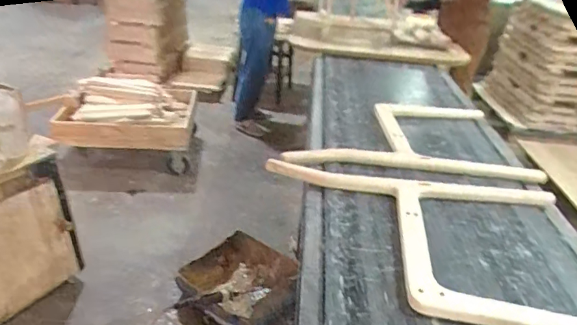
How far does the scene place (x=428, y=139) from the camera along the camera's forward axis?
5.001 feet

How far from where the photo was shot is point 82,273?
1716 millimetres

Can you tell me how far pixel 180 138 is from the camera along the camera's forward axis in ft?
7.616

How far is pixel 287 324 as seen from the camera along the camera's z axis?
1689 millimetres

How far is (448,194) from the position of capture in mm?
1208

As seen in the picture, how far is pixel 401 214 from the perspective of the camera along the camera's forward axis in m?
1.132

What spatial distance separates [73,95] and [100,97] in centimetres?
10.5

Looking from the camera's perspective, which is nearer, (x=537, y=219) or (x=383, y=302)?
(x=383, y=302)

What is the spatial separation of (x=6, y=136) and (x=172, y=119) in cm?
122.7

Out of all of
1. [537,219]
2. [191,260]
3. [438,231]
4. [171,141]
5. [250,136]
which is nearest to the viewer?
[438,231]

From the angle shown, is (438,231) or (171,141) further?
(171,141)

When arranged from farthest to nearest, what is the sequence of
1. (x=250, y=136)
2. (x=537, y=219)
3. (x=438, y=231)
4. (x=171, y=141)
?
(x=250, y=136), (x=171, y=141), (x=537, y=219), (x=438, y=231)

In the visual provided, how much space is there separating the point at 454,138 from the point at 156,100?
1382mm

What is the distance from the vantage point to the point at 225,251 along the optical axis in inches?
73.55

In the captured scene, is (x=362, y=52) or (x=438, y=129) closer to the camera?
(x=438, y=129)

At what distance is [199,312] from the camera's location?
159.4cm

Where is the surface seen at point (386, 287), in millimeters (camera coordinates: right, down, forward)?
(195, 249, 925)

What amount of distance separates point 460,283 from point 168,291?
3.862 ft

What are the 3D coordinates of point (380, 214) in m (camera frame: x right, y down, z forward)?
(0.230, 0.131, 1.161)

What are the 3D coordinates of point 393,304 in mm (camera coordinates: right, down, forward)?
(201, 271, 888)

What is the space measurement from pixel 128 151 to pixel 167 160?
19.9 cm

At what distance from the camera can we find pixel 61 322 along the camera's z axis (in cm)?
158.2

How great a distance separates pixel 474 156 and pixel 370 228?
64.3 cm
